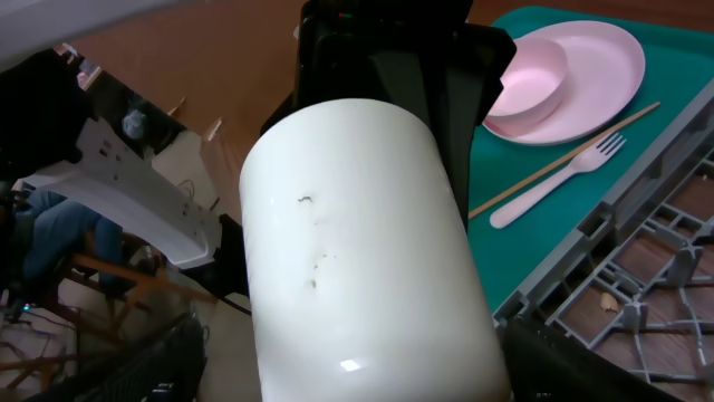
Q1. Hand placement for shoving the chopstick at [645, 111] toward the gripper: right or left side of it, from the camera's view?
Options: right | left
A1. right

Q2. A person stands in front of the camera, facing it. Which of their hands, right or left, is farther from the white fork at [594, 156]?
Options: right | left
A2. right

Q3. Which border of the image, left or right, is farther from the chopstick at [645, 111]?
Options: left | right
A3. left

